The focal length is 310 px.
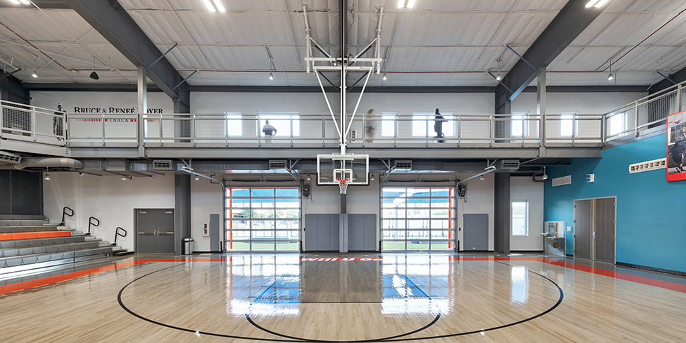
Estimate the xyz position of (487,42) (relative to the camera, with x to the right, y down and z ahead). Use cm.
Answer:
(530, -471, 1143)

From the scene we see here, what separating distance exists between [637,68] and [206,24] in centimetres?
1701

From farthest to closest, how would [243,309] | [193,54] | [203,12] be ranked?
[193,54] → [203,12] → [243,309]

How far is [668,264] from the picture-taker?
30.3ft

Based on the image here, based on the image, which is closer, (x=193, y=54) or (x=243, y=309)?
(x=243, y=309)

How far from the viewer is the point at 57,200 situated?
1471 cm

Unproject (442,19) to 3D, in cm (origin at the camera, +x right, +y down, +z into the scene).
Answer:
(323, -493, 1016)

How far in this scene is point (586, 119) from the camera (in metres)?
11.1

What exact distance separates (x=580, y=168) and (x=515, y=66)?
16.2ft

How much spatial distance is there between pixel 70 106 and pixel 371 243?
610 inches

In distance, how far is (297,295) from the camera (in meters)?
7.16

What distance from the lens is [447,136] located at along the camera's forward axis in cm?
1206

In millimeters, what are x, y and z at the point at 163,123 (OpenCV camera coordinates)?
(-7930, -2128, 13947)

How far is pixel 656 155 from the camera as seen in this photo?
9513 millimetres

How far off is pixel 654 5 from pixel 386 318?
1190cm

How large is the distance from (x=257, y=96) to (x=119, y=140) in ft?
21.0

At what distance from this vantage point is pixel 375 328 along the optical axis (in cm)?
510

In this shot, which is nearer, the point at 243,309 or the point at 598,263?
the point at 243,309

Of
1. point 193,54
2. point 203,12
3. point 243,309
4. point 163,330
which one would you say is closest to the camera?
point 163,330

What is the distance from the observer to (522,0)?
30.4ft

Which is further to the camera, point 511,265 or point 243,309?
point 511,265

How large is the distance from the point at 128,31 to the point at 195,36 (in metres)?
1.99

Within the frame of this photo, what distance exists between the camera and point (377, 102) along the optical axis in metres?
15.0
